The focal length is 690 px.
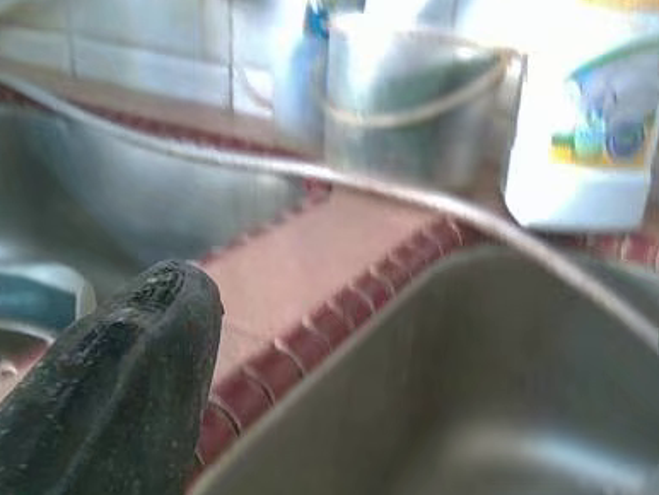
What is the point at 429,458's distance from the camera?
40.4 centimetres

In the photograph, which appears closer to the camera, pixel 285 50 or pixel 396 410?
pixel 396 410

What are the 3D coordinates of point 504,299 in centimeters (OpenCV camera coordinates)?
(10.1, 3.0, 38.8)

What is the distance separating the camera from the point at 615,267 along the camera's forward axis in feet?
1.207

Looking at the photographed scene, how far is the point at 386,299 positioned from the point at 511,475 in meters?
0.171

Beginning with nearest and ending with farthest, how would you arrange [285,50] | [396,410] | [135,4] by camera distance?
[396,410] → [285,50] → [135,4]

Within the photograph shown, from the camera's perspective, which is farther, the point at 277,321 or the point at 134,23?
the point at 134,23

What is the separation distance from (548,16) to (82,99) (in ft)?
1.317

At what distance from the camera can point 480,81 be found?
37.0 centimetres

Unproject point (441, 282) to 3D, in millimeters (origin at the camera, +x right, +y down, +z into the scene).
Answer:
(61, 19, 368)

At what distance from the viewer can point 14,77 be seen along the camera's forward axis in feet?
1.967

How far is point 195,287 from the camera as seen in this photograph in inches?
3.76

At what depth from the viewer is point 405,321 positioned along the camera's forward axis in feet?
1.115

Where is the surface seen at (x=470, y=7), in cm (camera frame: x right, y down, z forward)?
(9.5, -16.1, 45.6)

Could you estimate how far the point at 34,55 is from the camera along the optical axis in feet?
2.254

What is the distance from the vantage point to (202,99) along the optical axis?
1.970 ft

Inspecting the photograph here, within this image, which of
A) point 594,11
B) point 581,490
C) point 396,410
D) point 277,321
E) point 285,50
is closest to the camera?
point 277,321

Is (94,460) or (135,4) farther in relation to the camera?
(135,4)

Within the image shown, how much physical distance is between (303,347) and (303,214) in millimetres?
130

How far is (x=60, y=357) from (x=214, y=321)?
0.098 feet

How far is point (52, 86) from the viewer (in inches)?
24.64

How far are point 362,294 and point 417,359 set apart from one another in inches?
3.08
